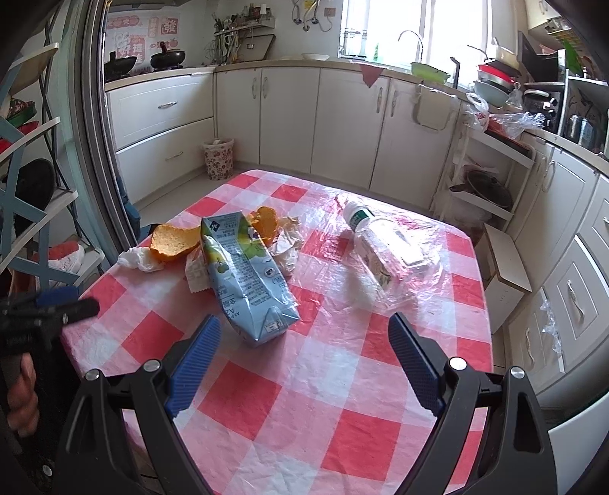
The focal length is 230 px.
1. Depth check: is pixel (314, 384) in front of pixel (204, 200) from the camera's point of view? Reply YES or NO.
YES
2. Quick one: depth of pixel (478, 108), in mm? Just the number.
657
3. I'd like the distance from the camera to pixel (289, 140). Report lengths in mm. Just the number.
1284
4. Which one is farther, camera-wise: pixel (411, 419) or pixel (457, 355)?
pixel (457, 355)
